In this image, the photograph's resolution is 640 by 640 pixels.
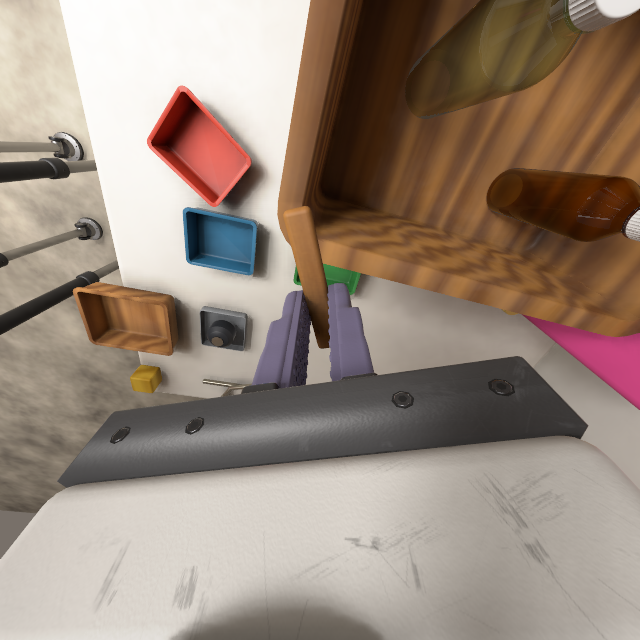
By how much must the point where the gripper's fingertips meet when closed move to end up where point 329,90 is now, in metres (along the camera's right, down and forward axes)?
(0.008, -0.163, 0.043)

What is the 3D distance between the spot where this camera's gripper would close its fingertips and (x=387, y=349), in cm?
45.8

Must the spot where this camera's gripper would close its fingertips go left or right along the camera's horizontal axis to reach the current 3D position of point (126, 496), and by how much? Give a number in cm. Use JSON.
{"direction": "left", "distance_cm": 3.8}

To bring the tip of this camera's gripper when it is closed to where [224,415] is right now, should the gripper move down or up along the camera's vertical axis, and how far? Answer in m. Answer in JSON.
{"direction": "down", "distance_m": 0.035}

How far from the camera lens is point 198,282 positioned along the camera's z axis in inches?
19.29

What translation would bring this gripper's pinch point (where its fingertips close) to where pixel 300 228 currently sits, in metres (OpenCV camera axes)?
(-0.009, -0.033, -0.028)

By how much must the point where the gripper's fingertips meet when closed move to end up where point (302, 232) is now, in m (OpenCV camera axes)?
(-0.008, -0.032, -0.027)

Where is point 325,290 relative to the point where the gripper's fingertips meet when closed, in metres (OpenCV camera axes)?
(0.004, -0.006, -0.010)

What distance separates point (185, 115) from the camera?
0.351m

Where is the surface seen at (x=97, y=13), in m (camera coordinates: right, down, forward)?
(-0.261, -0.359, 0.303)

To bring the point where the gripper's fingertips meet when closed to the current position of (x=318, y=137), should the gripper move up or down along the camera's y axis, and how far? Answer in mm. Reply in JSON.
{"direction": "up", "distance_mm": 134}

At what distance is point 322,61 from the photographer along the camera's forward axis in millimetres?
180

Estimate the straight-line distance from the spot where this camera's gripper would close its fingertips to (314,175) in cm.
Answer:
17.0

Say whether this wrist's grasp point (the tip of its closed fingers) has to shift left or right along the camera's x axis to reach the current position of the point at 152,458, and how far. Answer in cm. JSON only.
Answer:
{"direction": "left", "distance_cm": 3.7}

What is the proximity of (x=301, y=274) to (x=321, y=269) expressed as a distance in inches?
0.43

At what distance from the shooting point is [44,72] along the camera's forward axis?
891mm

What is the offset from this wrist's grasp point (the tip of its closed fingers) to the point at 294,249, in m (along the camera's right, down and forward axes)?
(-0.012, -0.025, -0.023)

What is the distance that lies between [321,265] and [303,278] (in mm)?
12

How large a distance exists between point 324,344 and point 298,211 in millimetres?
79

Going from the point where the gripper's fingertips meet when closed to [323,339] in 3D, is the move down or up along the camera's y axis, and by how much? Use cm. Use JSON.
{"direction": "down", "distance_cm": 2.3}
